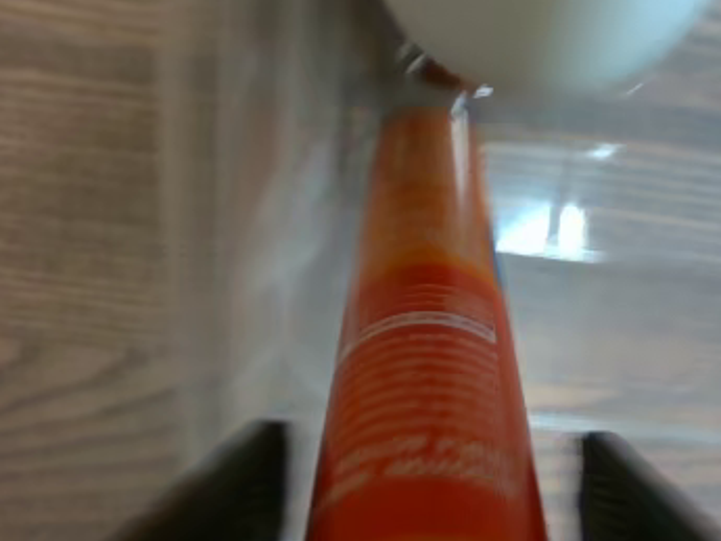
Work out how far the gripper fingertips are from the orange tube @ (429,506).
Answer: 28 millimeters
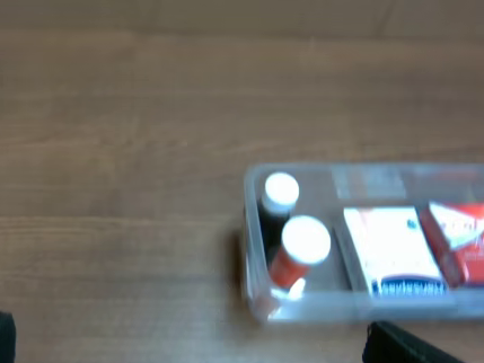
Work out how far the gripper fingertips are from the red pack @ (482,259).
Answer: 368 millimeters
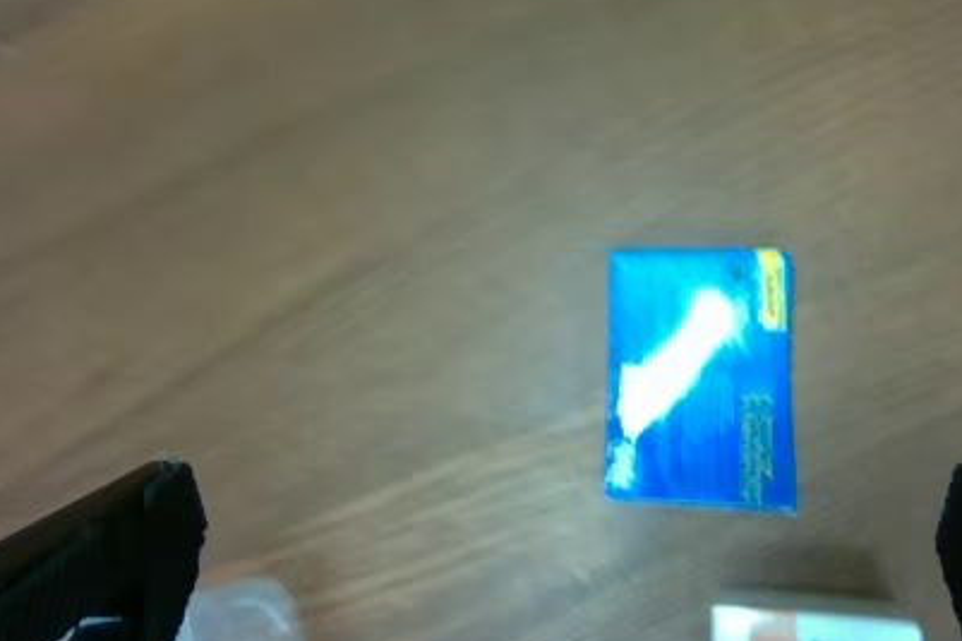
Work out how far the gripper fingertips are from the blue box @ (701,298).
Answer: 272 millimeters
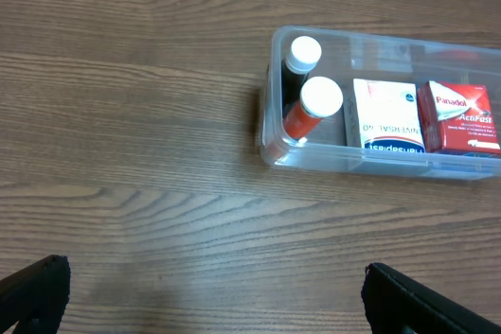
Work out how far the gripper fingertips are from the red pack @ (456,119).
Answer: 376 millimeters
